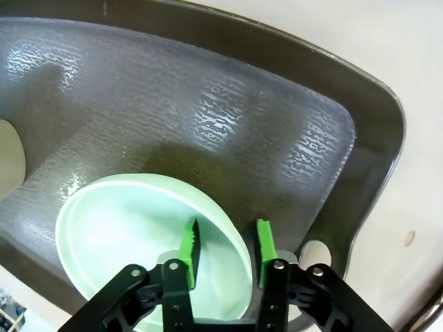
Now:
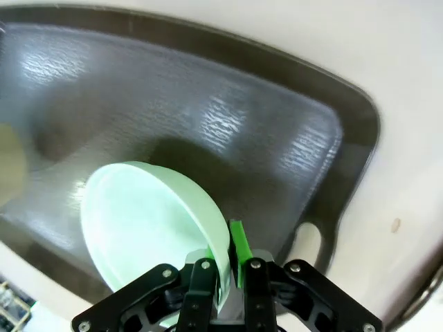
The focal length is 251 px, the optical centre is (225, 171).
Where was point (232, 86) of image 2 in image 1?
[227, 78]
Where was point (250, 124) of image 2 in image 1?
[248, 125]
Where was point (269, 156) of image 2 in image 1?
[271, 163]
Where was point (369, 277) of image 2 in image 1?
[378, 292]
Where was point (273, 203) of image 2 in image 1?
[275, 217]
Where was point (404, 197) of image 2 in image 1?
[421, 207]
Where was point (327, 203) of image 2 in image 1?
[339, 218]
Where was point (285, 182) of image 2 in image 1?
[290, 194]
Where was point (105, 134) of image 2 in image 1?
[80, 137]
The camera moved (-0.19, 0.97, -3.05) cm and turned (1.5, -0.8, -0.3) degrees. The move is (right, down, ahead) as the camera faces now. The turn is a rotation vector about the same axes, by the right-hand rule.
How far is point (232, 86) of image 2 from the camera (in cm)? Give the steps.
In image 1: (227, 78)
Lens distortion: small
Corrected for the turn = (227, 78) rotated by (-1.5, 0.8, 0.3) degrees = (231, 85)
Disparity in x = 231 - 232 = -1 px, too small to triangulate
Depth by eye ~ 16.5 cm
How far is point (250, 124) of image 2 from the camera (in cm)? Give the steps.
In image 1: (248, 125)
Lens distortion: small
Corrected for the turn = (248, 125) rotated by (-1.5, 0.8, 0.3) degrees = (252, 132)
Disparity in y = 132 - 124 = 8 px, too small to triangulate
Depth by eye ~ 17.2 cm
